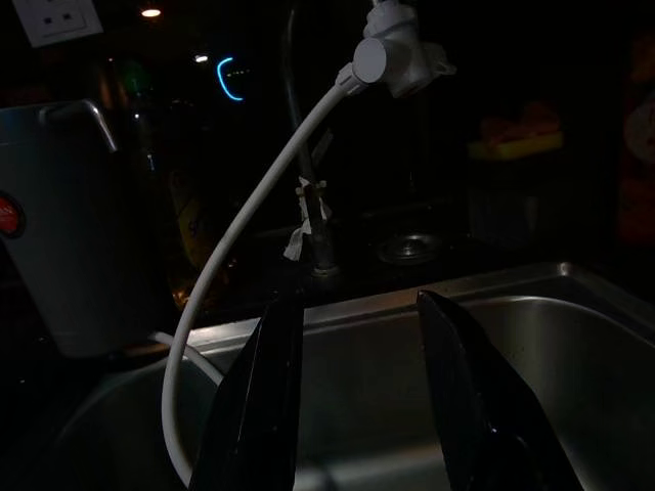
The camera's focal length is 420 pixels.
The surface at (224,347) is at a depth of 453 millimeters.
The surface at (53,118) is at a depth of 346 millimeters.
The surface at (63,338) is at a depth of 417 millimeters.
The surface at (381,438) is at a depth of 477 millimeters.
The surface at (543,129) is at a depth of 437 millimeters.
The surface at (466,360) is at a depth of 77 millimeters.
